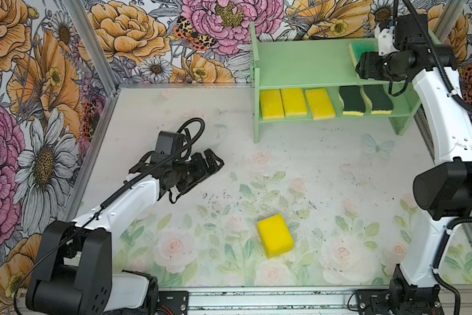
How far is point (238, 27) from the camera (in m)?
1.088
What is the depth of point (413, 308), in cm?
69.2
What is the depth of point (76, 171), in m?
1.040
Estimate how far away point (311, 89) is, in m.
1.036
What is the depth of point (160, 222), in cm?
88.9
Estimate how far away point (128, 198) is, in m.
0.541
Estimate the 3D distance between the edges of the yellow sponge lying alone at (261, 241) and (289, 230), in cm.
7.9
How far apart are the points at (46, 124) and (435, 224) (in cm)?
97.6
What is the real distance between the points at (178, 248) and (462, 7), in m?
1.125
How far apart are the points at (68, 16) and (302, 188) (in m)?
0.911
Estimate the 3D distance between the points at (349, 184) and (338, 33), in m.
0.526
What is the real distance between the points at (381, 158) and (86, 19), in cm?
108.3
